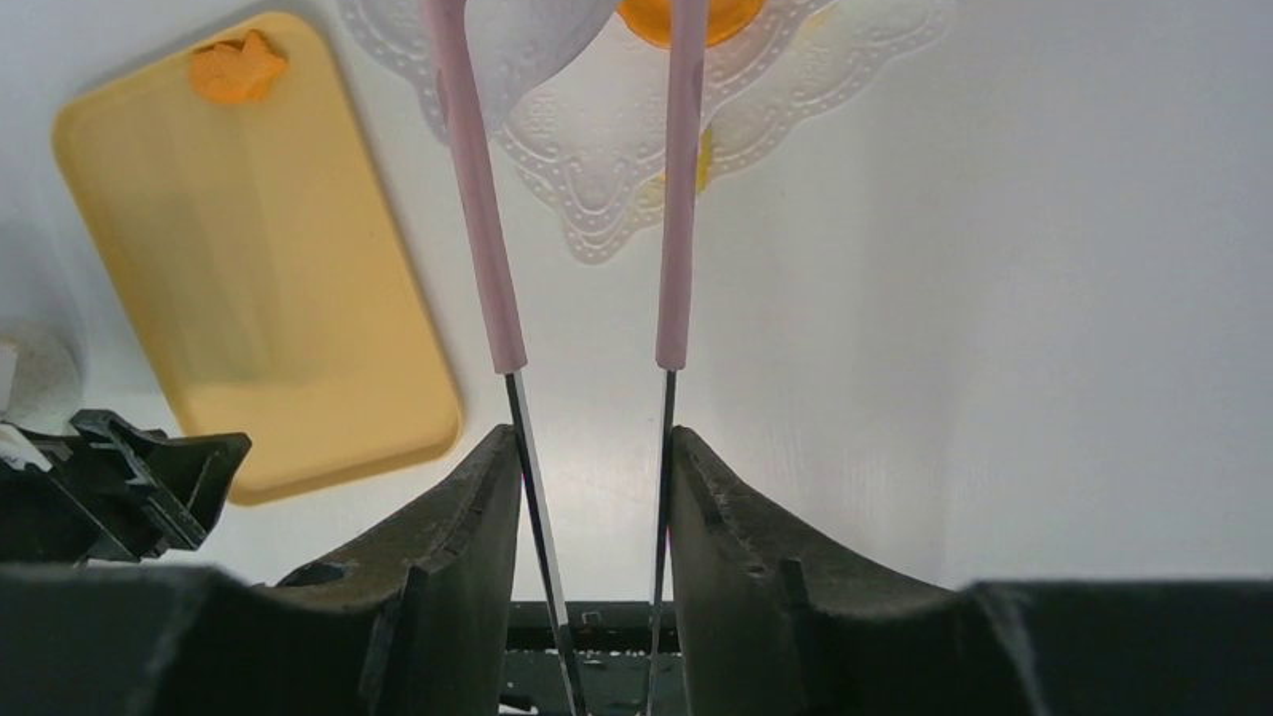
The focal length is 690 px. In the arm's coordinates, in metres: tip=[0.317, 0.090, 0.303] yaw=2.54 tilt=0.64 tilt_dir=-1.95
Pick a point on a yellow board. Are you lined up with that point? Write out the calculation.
Yellow board: pixel (227, 192)
Going straight down, the gripper lands at: (676, 260)
Offset right in the image ~ -0.307 m
Offset up in the image ~ 0.041 m
Image right, in the arm's axes = (cos(yaw), sin(yaw)) = (cos(2.54), sin(2.54)) = (-0.824, 0.566)
Image up, in the arm's axes = (-sin(yaw), cos(yaw)) = (-0.566, -0.824)
Move = offset right * image right + offset up * image up = -0.307 * (-0.824, 0.566) + 0.041 * (-0.566, -0.824) = (0.230, -0.208) m
New position = tip + move = (0.317, 0.090) + (0.230, -0.208) = (0.547, -0.118) m
Length of the move = sqrt(0.230**2 + (-0.208)**2) = 0.310 m
Lined up (within 0.02 m)? 0.310 >= 0.02, so no
